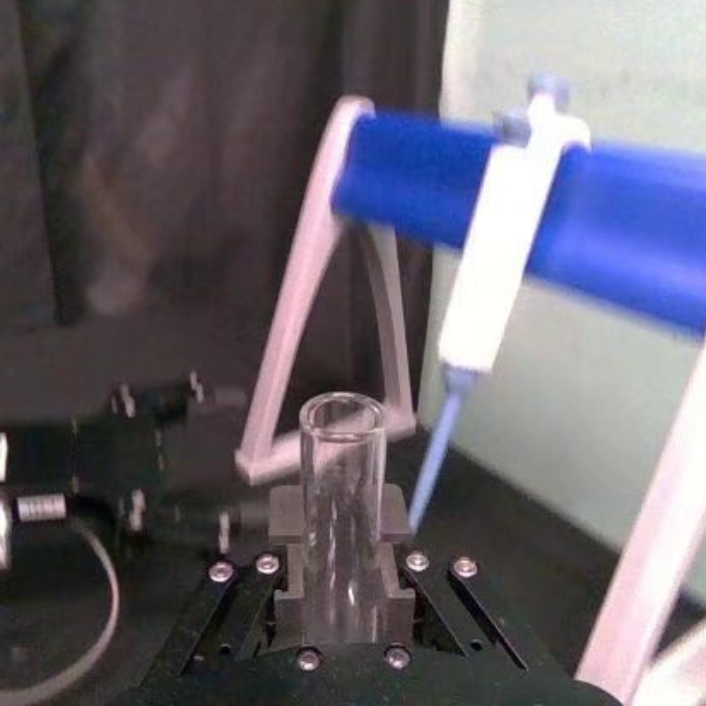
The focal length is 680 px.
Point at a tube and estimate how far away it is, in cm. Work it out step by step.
Pixel: (341, 423)
Edges: (305, 519), (378, 519)
Size in the image = 378 - 305 = 73 px
True size: about 1.5 cm
Depth = focal length * true size / size in the image = 680 * 1.5 / 73 = 14.0 cm
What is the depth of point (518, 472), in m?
0.932
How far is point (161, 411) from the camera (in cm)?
37.2
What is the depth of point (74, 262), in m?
0.749
